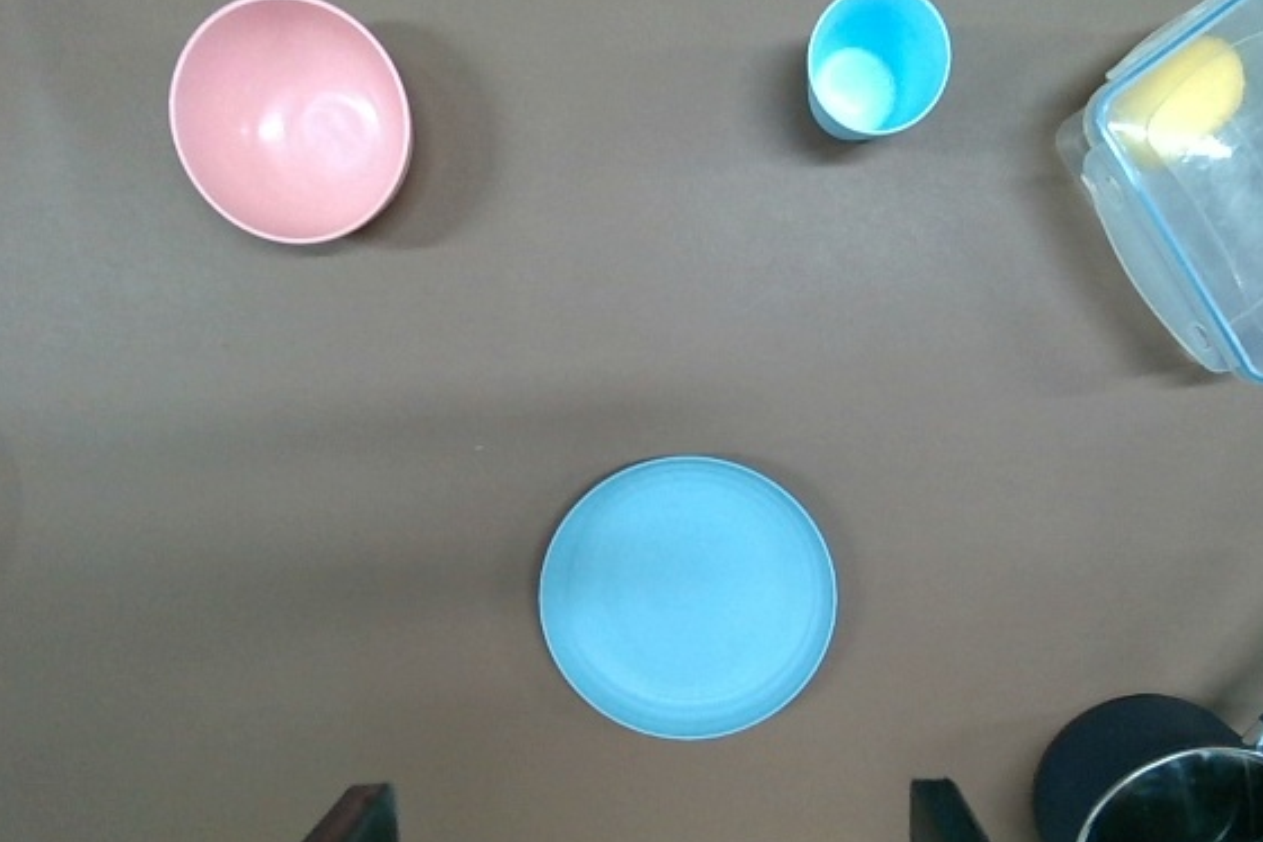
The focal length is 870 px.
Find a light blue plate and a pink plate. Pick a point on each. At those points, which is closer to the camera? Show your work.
Light blue plate: pixel (687, 584), depth ≈ 60.8 cm
Pink plate: pixel (287, 95), depth ≈ 53.1 cm
Compare the depths: 53.1 < 60.8
Closer: pink plate
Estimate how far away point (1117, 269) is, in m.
0.568
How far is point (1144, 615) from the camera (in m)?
0.615
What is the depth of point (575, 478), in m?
0.595
